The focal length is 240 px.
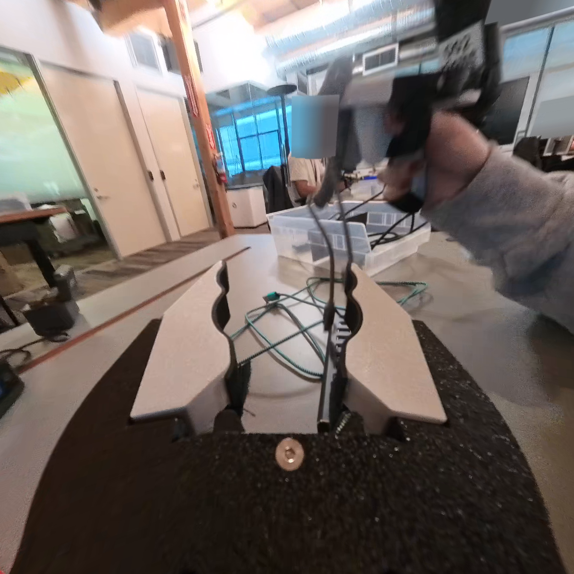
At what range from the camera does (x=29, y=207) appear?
139.0 centimetres

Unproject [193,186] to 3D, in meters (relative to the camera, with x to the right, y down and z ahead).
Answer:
(-1.892, -2.031, 4.877)

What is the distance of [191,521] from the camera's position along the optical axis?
41 mm

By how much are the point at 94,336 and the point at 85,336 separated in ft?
0.051

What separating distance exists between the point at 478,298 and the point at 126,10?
491.1cm

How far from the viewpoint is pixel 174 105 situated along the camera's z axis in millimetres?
4331

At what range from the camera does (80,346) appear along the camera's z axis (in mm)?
338

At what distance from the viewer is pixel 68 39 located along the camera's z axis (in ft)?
9.633

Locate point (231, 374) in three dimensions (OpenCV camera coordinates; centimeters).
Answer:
(-1.6, 2.6, 7.1)

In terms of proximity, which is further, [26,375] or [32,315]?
[32,315]

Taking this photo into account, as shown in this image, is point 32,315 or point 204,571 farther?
point 32,315

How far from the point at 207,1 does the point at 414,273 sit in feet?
16.605

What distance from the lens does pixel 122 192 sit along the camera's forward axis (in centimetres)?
368.6

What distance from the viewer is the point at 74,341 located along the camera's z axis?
1.155 feet

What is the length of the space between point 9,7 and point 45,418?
460.9cm

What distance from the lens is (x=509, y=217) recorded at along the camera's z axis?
0.704ft

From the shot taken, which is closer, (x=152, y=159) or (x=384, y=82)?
(x=384, y=82)
